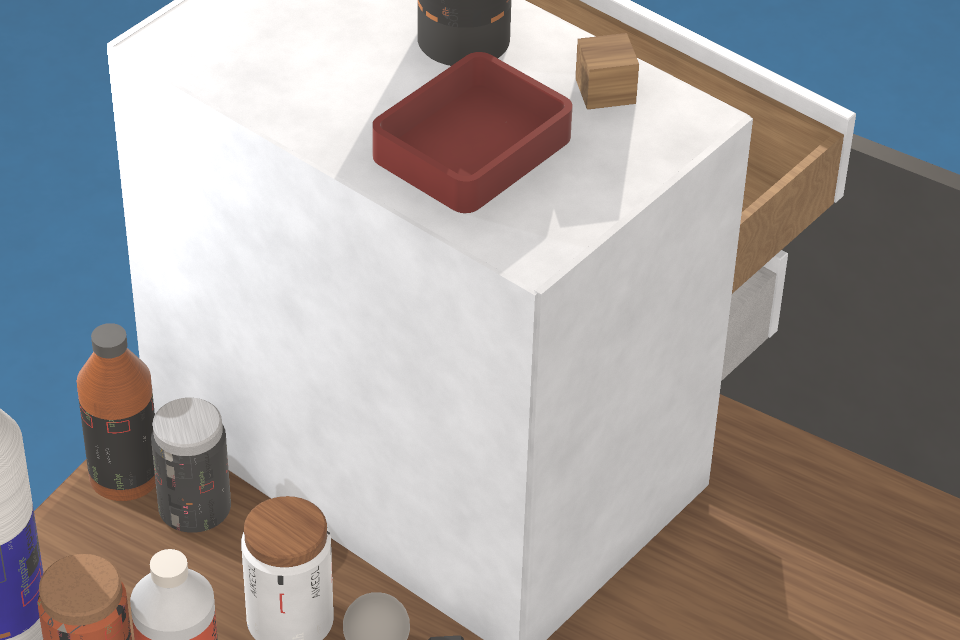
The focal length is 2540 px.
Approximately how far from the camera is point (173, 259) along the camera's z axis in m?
2.17

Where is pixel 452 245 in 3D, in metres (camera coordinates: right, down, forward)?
(-0.021, -0.056, 1.894)

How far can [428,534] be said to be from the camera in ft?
7.02

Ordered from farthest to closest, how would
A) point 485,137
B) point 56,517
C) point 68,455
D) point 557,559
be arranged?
1. point 68,455
2. point 56,517
3. point 557,559
4. point 485,137

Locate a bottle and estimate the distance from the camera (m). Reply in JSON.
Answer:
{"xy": [117, 417], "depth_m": 2.204}

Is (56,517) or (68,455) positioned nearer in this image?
(56,517)

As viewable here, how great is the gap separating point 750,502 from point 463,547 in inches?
12.40

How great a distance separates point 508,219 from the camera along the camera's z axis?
6.286 feet

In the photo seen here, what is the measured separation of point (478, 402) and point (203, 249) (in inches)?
11.83

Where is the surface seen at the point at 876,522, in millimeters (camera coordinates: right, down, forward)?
(356, 182, 2277)

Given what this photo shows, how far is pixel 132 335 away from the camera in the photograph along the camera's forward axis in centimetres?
376.4

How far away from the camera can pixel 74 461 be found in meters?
3.58

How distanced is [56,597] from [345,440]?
282 millimetres

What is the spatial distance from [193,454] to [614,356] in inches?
15.78

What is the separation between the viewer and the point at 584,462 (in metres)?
2.06

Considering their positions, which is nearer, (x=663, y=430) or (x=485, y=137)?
(x=485, y=137)

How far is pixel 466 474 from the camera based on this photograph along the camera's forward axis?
6.722 ft

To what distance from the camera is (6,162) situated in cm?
404.1
